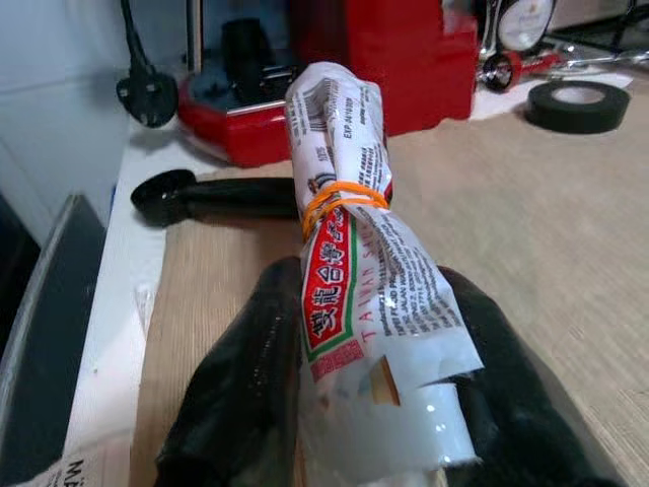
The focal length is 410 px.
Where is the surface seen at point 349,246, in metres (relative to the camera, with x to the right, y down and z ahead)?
(0.005, 0.000, 0.092)

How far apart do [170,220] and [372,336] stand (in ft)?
0.794

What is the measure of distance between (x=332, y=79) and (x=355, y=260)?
0.079m

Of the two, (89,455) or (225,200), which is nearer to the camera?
(89,455)

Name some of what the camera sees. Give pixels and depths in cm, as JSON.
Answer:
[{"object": "rolled white food packet", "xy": [355, 254], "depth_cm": 8.9}]

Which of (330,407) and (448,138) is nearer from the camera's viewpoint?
(330,407)

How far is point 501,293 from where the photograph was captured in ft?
0.658

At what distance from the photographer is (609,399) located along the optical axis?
6.04 inches

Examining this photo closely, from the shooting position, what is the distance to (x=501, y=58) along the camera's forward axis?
39.2 centimetres

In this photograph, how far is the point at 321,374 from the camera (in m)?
0.071

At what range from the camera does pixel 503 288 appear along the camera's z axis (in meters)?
0.203

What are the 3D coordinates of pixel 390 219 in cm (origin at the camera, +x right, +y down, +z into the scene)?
(1.4, -0.6, 9.4)

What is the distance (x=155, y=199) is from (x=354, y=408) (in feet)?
0.831

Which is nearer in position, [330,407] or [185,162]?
[330,407]

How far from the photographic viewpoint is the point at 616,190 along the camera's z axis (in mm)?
255

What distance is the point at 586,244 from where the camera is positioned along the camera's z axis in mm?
221

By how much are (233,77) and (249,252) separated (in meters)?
0.235

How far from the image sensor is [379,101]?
151mm
